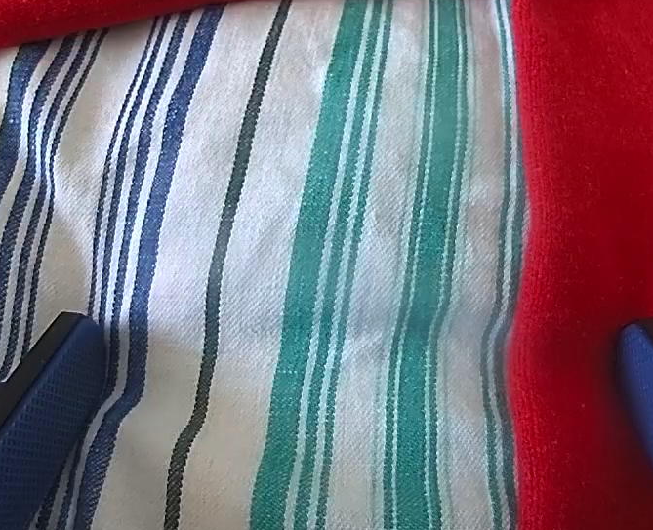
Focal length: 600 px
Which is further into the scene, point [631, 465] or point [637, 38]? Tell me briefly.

Given point [631, 465] and point [637, 38], the farther one from the lens is point [637, 38].

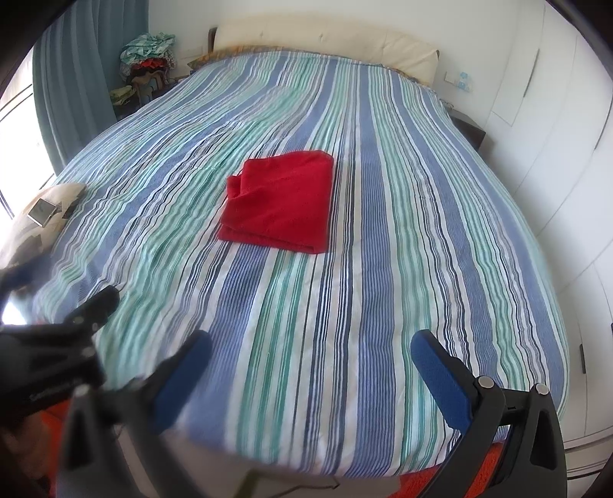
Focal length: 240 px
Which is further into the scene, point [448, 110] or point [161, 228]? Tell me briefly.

Given point [448, 110] and point [161, 228], the farther one from the lens is point [448, 110].

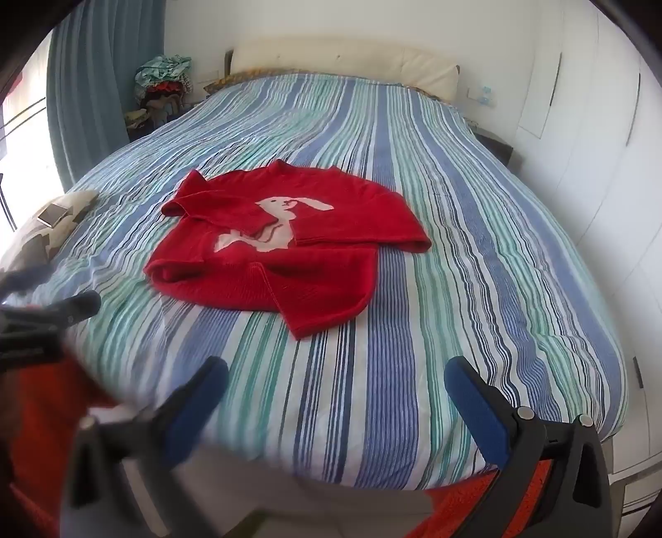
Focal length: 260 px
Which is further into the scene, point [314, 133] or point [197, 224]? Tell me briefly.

Given point [314, 133] and point [197, 224], the farther one from the lens is point [314, 133].

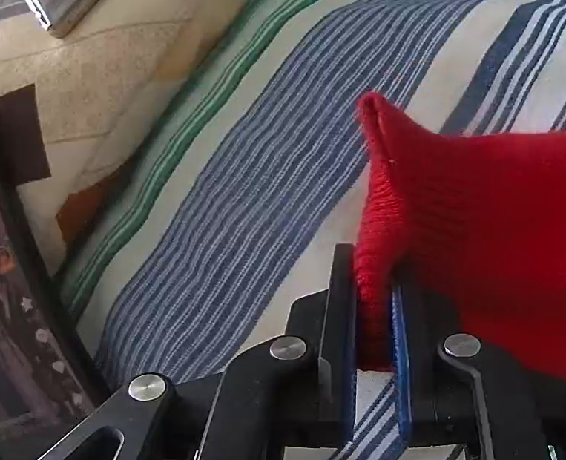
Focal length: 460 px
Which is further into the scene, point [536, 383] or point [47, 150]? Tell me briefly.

Given point [536, 383] and point [47, 150], the farther one from the lens is point [47, 150].

